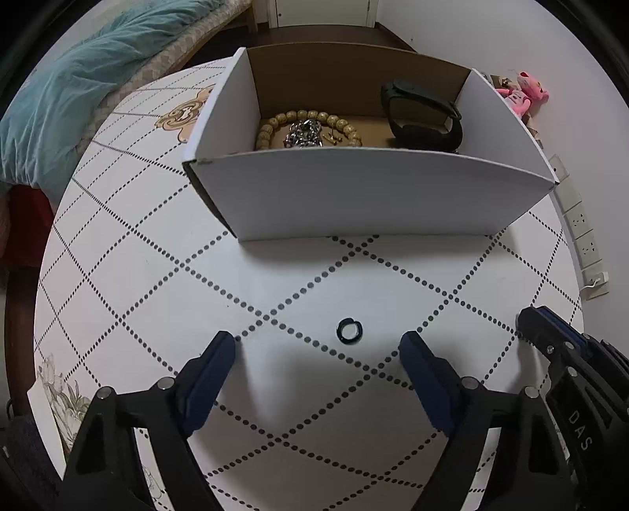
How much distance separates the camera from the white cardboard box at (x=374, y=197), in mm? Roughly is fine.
About 100 mm
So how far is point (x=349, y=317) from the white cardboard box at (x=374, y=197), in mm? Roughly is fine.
About 62 mm
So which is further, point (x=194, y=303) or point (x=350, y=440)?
Point (x=194, y=303)
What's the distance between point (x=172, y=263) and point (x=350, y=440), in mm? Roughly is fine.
About 147 mm
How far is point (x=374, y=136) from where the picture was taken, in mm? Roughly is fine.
About 165 mm
